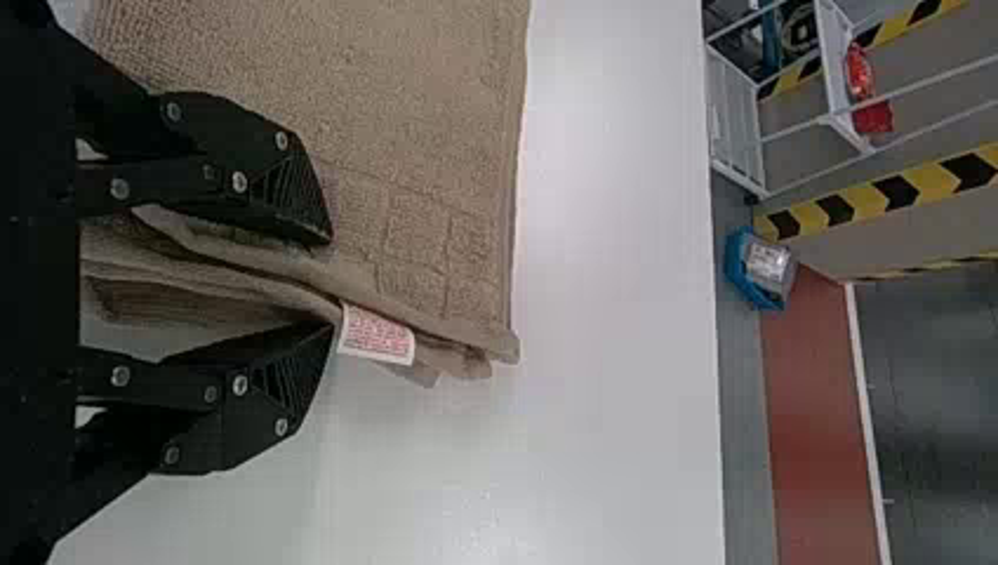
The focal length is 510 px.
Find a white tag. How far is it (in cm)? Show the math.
Position in the image: (377, 335)
Endpoints: (341, 328), (415, 345)
Size in the image = √((415 − 341)² + (345 − 328)²) = 76 px
Real size ≈ 3.0 cm
Distance = focal length × real size ÷ size in the image = 510 × 3.0 ÷ 76 = 20.1 cm
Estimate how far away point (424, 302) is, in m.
0.22
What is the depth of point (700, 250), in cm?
37.1
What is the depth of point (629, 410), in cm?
29.5
